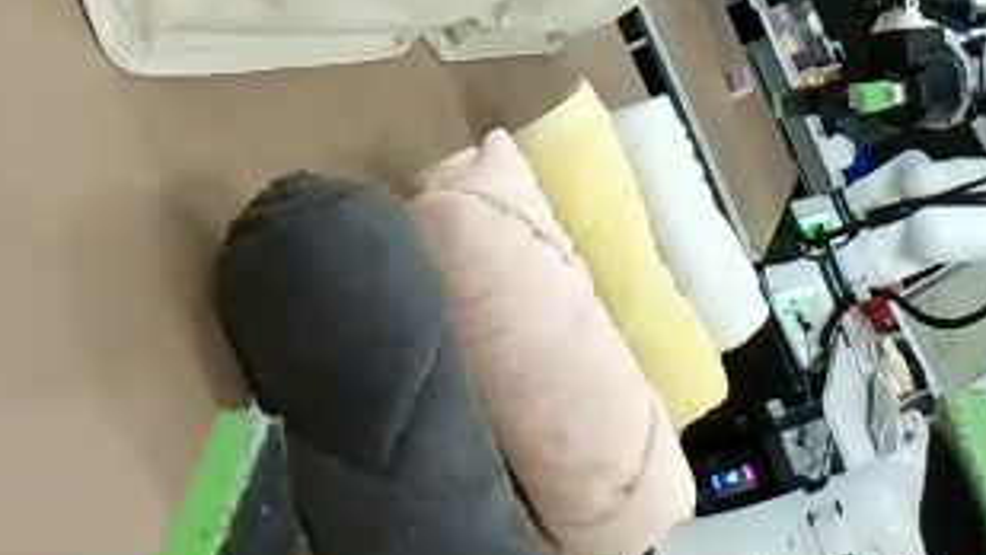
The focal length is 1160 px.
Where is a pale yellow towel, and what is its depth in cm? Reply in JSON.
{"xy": [575, 154], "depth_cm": 69.1}
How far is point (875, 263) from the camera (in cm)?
215.9
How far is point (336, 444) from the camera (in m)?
0.363
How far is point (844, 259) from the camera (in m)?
2.191
